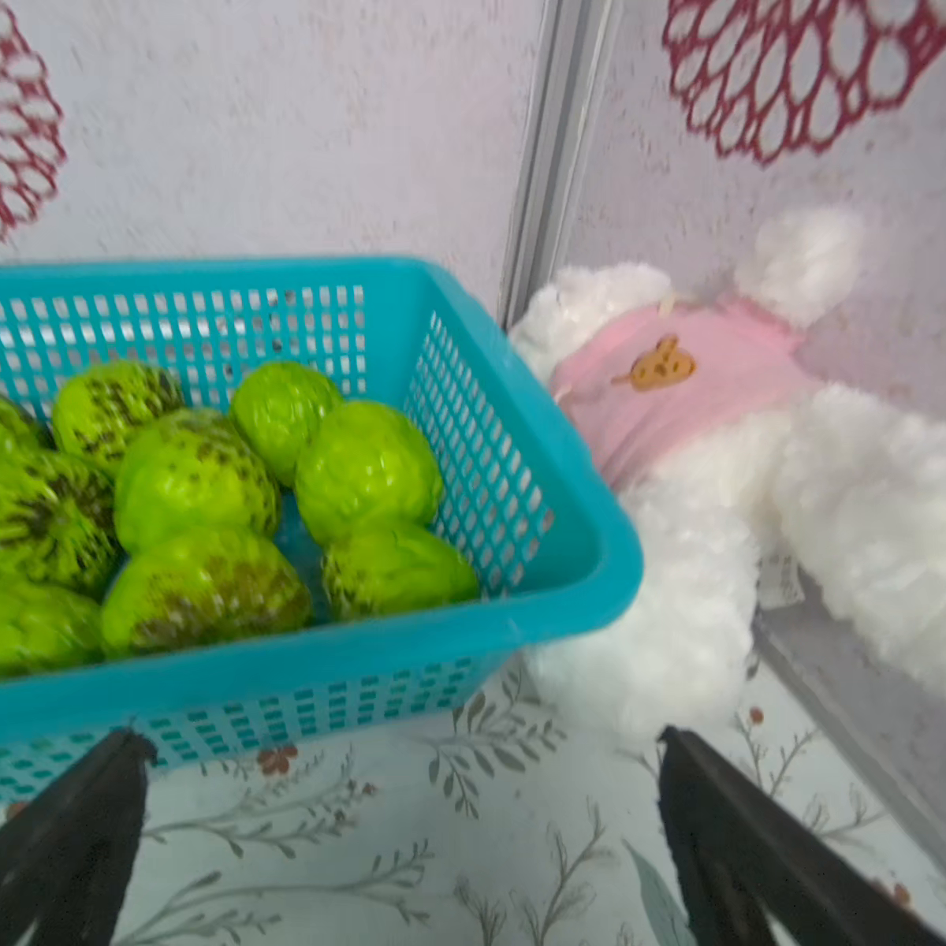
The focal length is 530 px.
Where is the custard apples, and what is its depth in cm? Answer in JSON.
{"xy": [185, 482], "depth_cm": 22.9}
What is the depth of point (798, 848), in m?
0.067
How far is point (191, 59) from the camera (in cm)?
38.7
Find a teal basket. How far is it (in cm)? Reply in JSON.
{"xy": [145, 273], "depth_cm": 30.9}
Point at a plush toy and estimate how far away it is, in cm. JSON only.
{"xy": [881, 523], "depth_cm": 16.3}
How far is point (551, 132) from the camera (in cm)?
42.5
